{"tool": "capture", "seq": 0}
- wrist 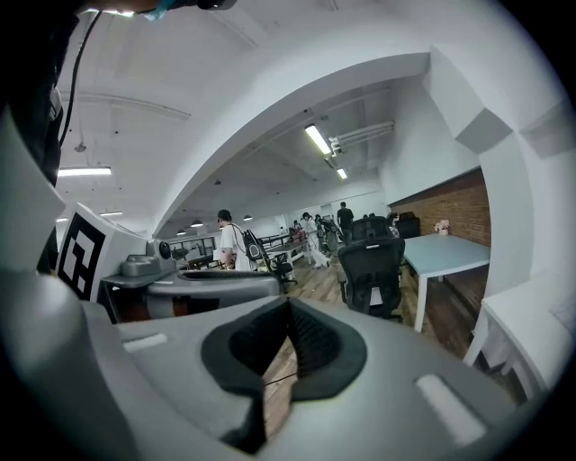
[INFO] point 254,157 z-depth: 3.6 m
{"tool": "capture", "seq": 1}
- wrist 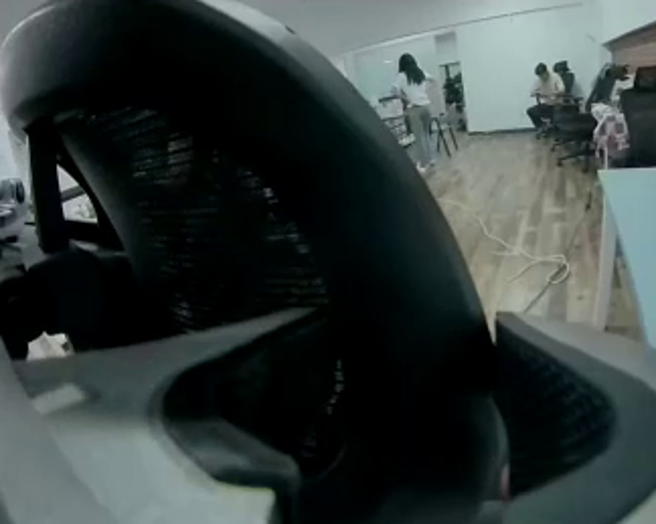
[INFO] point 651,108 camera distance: 1.0 m
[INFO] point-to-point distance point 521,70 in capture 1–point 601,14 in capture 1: 1.7 m
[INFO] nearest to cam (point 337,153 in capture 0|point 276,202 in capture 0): Point 337,153 in capture 0
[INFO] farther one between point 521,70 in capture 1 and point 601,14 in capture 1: Point 521,70 in capture 1
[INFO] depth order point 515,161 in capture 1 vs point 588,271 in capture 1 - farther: Point 515,161 in capture 1
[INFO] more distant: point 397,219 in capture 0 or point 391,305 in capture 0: Point 397,219 in capture 0
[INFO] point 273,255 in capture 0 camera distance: 3.5 m
